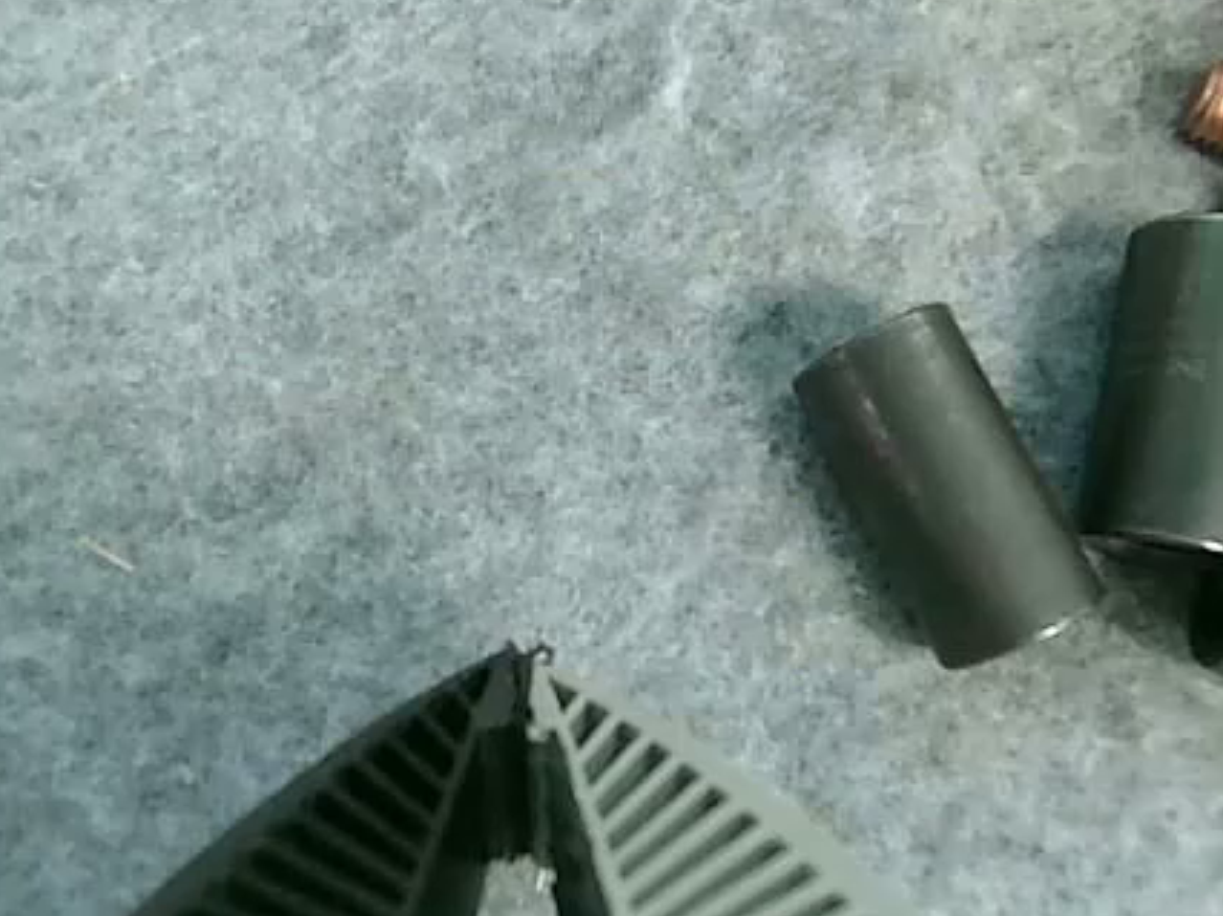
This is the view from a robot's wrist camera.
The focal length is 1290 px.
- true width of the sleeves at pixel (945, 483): 2 centimeters
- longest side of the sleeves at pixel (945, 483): 3 centimeters
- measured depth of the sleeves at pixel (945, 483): 13 centimeters
